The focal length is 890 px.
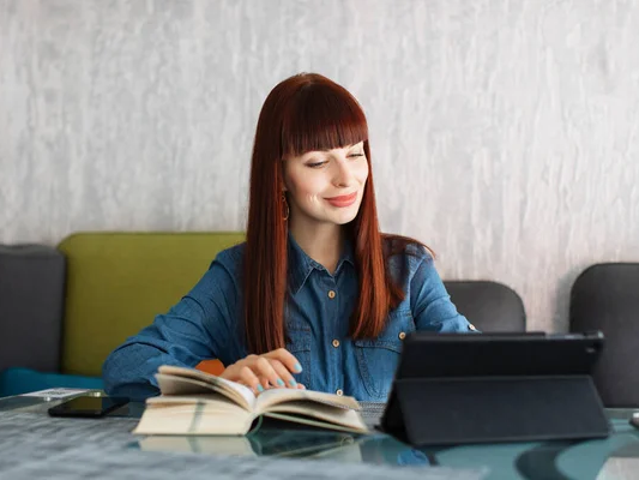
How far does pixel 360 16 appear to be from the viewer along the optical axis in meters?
2.20

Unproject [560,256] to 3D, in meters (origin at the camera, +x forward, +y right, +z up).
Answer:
(2.15, 0.58, -0.04)

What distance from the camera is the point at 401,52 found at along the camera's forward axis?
7.19 feet

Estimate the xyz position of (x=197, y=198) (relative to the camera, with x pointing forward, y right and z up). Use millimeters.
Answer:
(2304, -318, 107)

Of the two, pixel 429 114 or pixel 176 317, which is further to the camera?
pixel 429 114

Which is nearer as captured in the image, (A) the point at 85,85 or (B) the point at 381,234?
(B) the point at 381,234

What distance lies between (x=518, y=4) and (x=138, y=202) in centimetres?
108

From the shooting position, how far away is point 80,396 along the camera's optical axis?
1255 millimetres

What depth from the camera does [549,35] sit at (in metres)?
2.14

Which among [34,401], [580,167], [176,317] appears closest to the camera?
[34,401]

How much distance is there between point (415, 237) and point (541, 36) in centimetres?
57

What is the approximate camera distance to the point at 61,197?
2.39 metres

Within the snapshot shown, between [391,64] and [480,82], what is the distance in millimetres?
221

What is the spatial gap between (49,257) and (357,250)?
1.03m

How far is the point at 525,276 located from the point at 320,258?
774 mm

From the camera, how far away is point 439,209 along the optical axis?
2.19m

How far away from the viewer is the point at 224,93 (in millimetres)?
2278

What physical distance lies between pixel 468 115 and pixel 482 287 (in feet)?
1.38

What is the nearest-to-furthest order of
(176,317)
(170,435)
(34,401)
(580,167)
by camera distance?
(170,435)
(34,401)
(176,317)
(580,167)

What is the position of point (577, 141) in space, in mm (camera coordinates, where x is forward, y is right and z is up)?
(2127, 614, 236)

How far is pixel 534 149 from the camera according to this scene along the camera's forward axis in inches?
84.3

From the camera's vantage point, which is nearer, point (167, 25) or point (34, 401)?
point (34, 401)

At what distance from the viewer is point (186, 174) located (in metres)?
2.31
